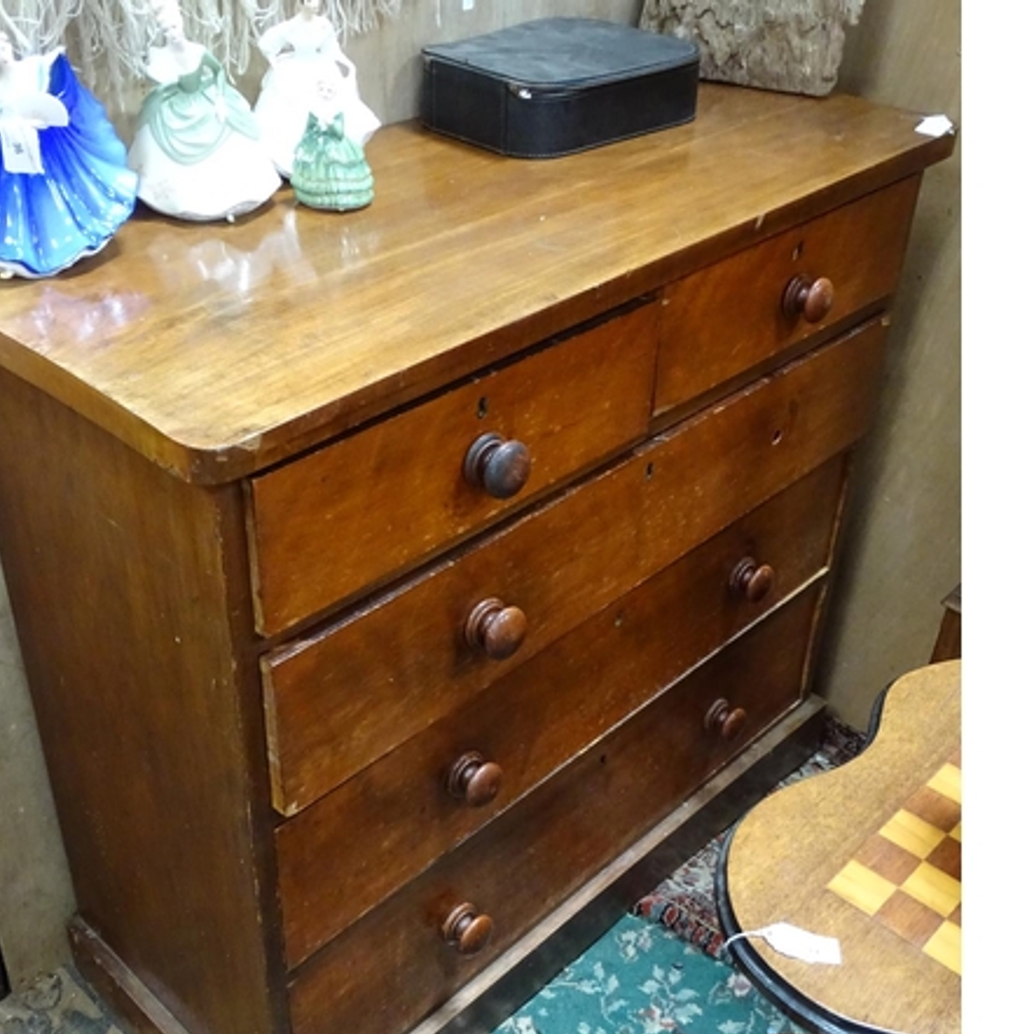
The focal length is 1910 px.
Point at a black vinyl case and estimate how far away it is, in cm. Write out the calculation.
Location: (557, 85)
Edges: (422, 94), (698, 76)
Apparent size = sqrt((698 - 422)**2 + (94 - 76)**2) = 277 px
Physical size ~ 28.8 cm
Distance = focal length * physical size / apparent size = 1910 * 28.8 / 277 = 198.6 cm
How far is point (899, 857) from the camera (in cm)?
170.2
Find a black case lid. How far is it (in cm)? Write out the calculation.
Location: (567, 52)
Edges: (424, 52), (698, 50)
Apparent size = sqrt((698 - 424)**2 + (52 - 50)**2) = 274 px
Physical size ~ 29.1 cm
Distance = focal length * physical size / apparent size = 1910 * 29.1 / 274 = 202.9 cm
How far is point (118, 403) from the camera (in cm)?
150.7
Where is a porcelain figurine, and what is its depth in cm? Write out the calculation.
Location: (36, 169)
Edges: (36, 54), (36, 277)
Apparent size = 277 - 54 = 223 px
Physical size ~ 19.3 cm
Distance = focal length * physical size / apparent size = 1910 * 19.3 / 223 = 165.3 cm
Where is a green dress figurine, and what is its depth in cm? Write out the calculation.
Location: (331, 167)
Edges: (312, 113), (345, 209)
Apparent size = sqrt((345 - 312)**2 + (209 - 113)**2) = 102 px
Physical size ~ 9.6 cm
Distance = focal length * physical size / apparent size = 1910 * 9.6 / 102 = 179.8 cm
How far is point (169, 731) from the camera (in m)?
1.757
